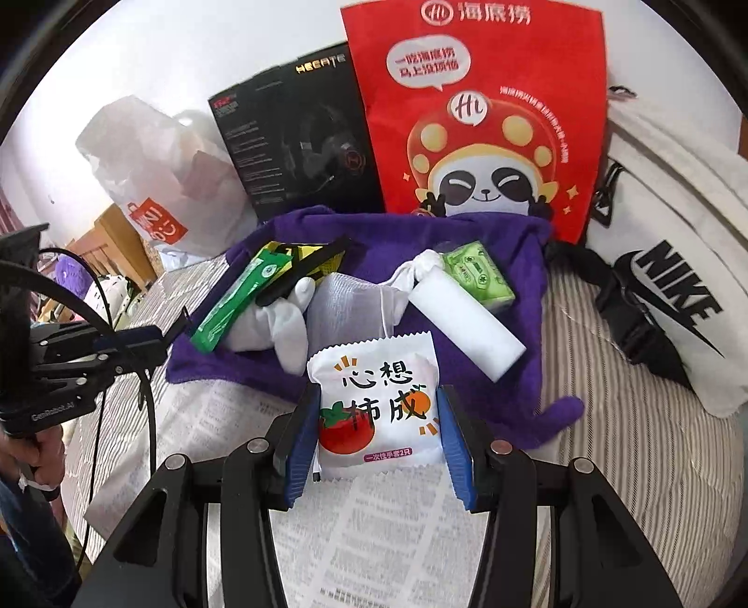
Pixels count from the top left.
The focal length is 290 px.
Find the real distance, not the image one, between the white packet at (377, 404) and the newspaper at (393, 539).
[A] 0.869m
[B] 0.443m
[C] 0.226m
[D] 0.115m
[D]
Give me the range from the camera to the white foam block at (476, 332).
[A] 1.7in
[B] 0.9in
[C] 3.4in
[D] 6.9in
[D]
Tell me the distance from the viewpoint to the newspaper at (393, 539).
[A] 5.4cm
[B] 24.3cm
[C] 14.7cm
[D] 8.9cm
[C]
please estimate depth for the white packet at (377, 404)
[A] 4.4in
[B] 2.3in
[A]
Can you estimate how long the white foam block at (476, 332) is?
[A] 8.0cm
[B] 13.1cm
[A]
